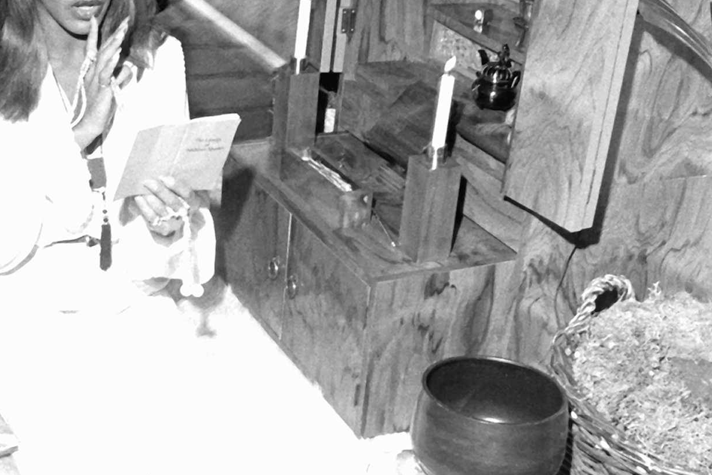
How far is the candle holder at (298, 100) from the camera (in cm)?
315.6
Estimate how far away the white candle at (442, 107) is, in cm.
260.5
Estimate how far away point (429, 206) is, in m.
2.65
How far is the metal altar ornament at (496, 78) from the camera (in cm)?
295.5
